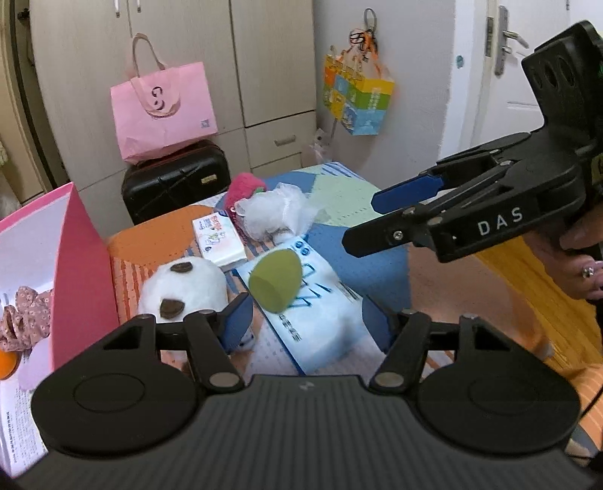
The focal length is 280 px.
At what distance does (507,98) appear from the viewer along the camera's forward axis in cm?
64.9

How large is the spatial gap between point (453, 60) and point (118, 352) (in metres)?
0.79

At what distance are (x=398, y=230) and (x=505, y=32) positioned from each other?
822 mm

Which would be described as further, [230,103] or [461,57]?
[230,103]

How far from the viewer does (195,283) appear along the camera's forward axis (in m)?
0.18

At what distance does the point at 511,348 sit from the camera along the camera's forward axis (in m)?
0.06

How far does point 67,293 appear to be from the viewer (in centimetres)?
12.8

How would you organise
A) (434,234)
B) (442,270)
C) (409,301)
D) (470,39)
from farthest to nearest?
(470,39) → (442,270) → (409,301) → (434,234)

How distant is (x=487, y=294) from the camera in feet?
0.77

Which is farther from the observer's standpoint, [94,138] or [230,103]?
[230,103]

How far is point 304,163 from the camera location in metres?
1.26

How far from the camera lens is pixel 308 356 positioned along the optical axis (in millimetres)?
192

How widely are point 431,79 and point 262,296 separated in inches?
28.09

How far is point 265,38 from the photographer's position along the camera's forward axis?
2.824ft

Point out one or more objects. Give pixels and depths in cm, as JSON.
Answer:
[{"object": "green sponge", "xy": [277, 281], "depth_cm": 21.2}, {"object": "tissue pack", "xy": [320, 320], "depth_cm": 21.0}]

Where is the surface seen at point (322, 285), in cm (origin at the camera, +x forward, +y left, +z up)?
(23.0, -1.4, -4.5)

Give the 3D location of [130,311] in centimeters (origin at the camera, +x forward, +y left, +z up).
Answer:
(23.1, 17.2, -7.9)

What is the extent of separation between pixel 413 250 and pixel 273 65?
961 millimetres
